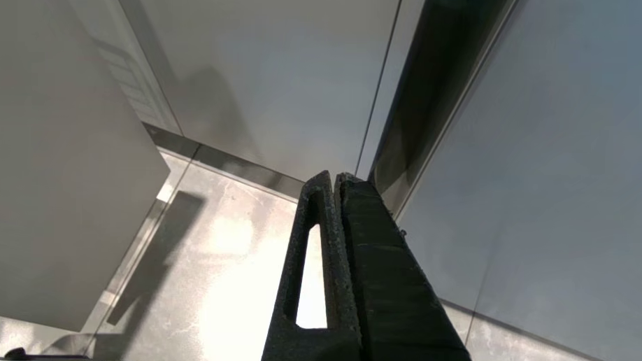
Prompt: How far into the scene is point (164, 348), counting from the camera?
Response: ~78.0 cm

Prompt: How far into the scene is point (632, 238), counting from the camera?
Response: ~41.2 cm

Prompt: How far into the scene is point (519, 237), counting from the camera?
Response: ~48.9 cm

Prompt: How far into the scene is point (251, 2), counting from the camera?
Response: ~43.9 cm

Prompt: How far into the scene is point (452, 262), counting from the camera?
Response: ~62.4 cm

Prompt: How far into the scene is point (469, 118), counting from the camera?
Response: ~34.9 cm

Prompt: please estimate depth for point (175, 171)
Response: ~91.1 cm

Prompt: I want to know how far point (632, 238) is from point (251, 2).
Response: ~41.4 cm

